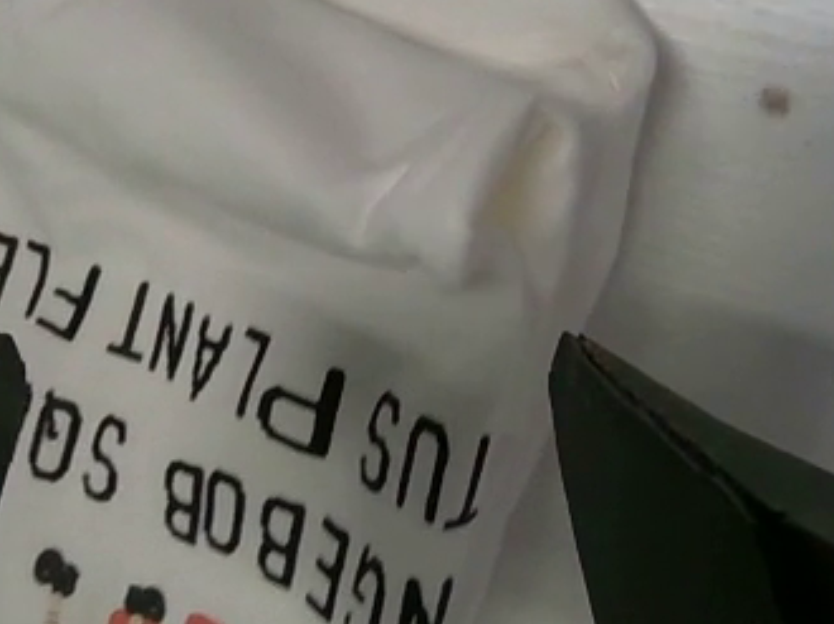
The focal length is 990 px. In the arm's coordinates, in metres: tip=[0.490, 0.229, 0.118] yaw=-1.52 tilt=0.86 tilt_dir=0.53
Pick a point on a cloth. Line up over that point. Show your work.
Cloth: at (266, 332)
Where the gripper would land: (420, 294)
Offset right in the picture ≈ -0.040 m
Offset up in the picture ≈ -0.014 m
Picture right, in the arm's axes = (cos(yaw), sin(yaw)) = (cos(-1.52), sin(-1.52)) = (0.051, -0.999)
Picture up, in the arm's axes = (-sin(yaw), cos(yaw)) = (0.999, 0.051)
Move = offset right × picture right + offset up × picture up = -0.040 × (0.051, -0.999) + (-0.014) × (0.999, 0.051) = (-0.016, 0.039) m
Goal = tip + move = (0.490, 0.229) + (-0.016, 0.039) = (0.474, 0.268) m
Distance to move = √((-0.016)² + 0.039²) = 0.042 m
Lined up before the move (within 0.02 m)? 0.042 ≥ 0.02, so no
